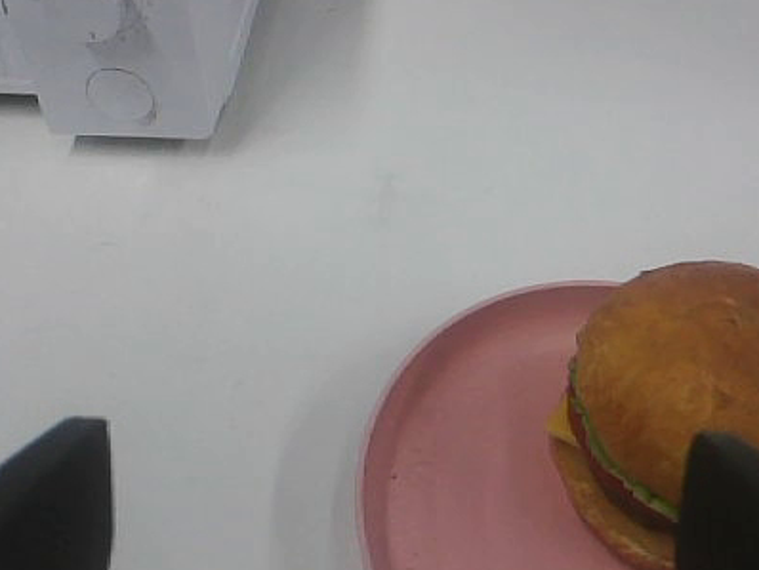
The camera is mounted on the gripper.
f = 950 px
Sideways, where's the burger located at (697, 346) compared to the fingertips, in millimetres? 100 to the right
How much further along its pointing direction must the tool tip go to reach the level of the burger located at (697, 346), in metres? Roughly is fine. 0.18
